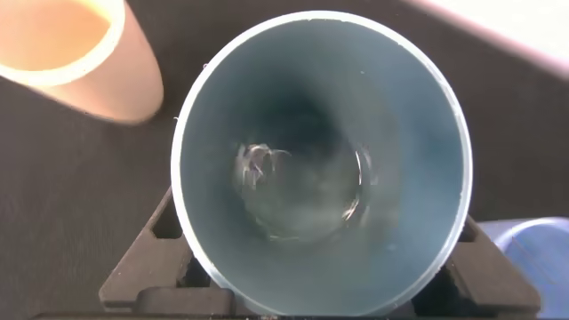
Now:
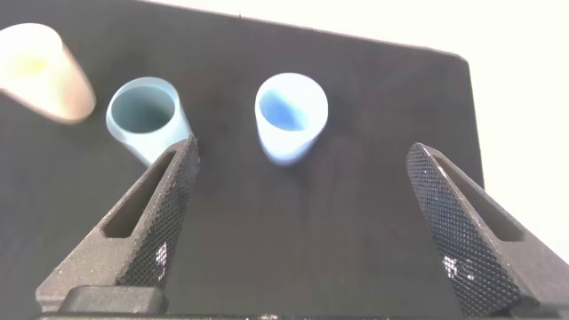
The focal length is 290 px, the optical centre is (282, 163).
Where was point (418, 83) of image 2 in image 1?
out of view
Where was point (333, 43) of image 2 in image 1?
[563, 97]
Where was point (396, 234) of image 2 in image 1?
out of view
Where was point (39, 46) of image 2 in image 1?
out of view
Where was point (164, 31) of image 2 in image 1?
out of view
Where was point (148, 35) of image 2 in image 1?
out of view
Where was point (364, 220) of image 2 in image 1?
out of view
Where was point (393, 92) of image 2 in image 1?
out of view
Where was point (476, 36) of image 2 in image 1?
out of view
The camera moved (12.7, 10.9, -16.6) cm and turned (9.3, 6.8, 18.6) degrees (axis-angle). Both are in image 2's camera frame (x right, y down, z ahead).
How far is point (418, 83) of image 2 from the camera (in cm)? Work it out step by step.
Match in image 1: out of view, so can't triangulate
Estimated depth ≈ 47.4 cm
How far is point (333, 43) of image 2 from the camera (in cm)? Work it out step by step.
Match in image 1: (563, 97)
Lens distortion: small
Without the rotation = (563, 97) rotated by (-9.3, -6.8, -18.6) degrees = (471, 79)
Shift in x = 471 - 333 = 138 px
Pixels from centre = 471 - 282 = 189 px
Depth = (focal length × move right - pixels from centre × move ahead) / shift = (290 × 12.7 - 189 × (-16.6)) / 138 = (3683 - (-3137.4)) / 138 = 6820.4 / 138 = 49.4 cm
